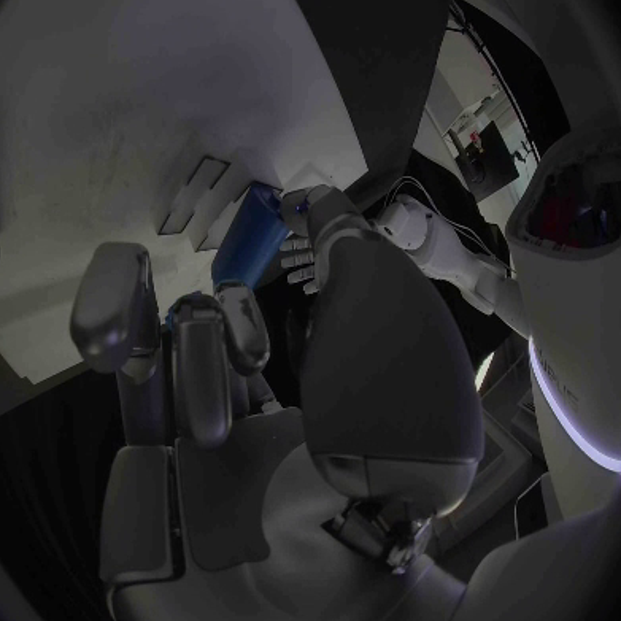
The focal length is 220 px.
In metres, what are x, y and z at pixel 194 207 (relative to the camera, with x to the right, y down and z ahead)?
(-0.067, -0.048, 0.106)

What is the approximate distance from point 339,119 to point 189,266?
0.588 ft

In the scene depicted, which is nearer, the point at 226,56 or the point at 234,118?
the point at 226,56

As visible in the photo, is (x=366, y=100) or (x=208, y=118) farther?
(x=366, y=100)

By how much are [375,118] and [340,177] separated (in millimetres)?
88

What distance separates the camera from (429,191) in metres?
1.088

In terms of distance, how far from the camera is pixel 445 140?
3.752 feet

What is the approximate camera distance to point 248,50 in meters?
0.056

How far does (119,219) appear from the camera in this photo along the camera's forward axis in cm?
8.2

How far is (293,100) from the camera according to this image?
0.314ft

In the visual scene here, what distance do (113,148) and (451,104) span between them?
1.586m

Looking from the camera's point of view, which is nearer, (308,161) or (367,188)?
(308,161)

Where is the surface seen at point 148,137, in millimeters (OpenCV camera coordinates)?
(-65, -56, 59)

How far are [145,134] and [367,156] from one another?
25.3cm

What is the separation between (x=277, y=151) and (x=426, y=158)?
4.527 feet

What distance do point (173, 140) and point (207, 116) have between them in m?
0.018

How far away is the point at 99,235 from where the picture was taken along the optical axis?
78 mm

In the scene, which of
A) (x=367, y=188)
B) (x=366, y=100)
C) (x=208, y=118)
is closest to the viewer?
(x=208, y=118)

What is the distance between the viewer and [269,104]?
0.290 ft

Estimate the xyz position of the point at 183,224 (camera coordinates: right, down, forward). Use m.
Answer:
(-0.078, -0.042, 0.113)

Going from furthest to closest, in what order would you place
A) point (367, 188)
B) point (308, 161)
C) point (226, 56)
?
1. point (367, 188)
2. point (308, 161)
3. point (226, 56)

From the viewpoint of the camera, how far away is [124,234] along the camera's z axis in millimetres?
93

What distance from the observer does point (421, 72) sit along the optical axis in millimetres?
131
